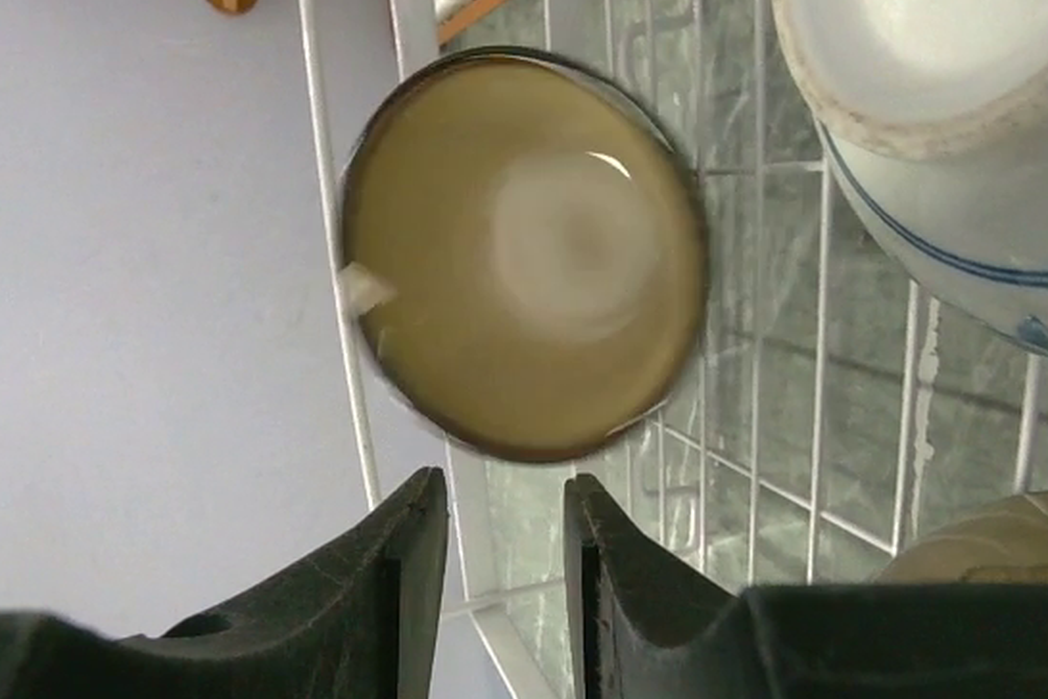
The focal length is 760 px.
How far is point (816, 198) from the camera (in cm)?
23.6
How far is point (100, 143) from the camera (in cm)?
57.7
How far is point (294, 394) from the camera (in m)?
0.681
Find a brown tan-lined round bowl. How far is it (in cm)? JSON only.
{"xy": [526, 231], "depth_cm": 19.1}
